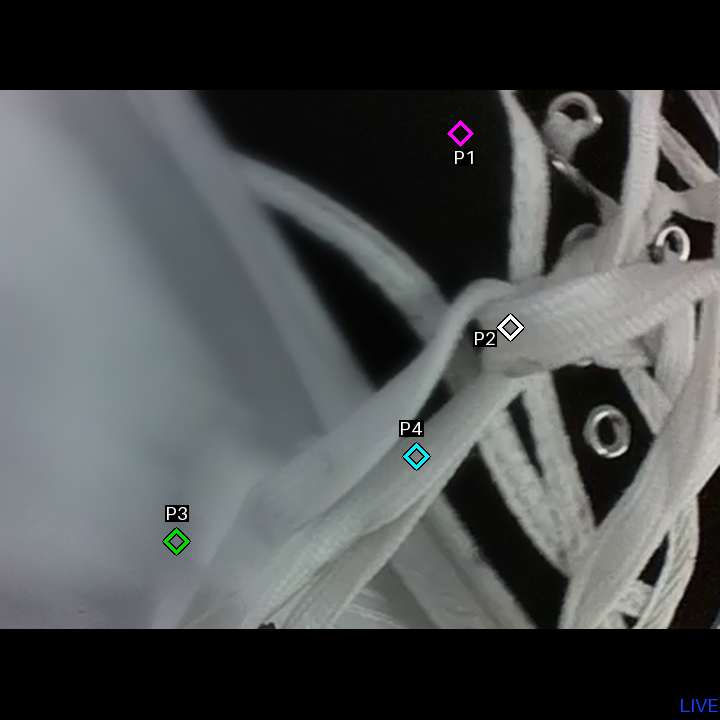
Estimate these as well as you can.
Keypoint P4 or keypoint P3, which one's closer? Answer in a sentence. Of keypoint P3 and keypoint P4, the camera is closer to keypoint P4.
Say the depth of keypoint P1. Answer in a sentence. Along the camera's viewing axis, keypoint P1 is 92 mm out.
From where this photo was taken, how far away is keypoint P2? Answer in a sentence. The estimated depth of keypoint P2 from the camera is 88 mm.
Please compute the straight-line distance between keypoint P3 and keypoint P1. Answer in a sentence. Keypoint P3 and keypoint P1 are 95 mm apart.
